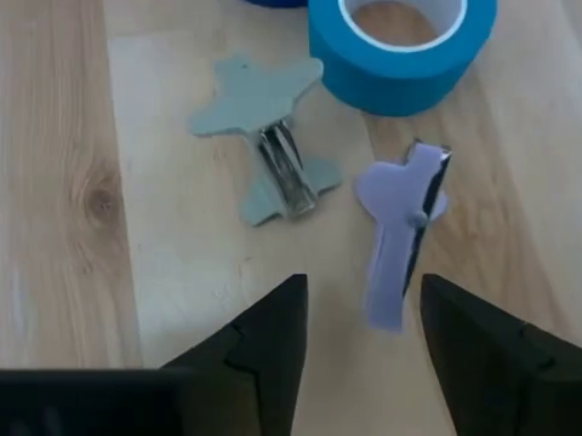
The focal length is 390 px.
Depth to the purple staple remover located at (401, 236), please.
102 millimeters
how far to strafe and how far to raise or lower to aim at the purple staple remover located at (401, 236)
Right by 8 millimeters and up by 17 millimeters
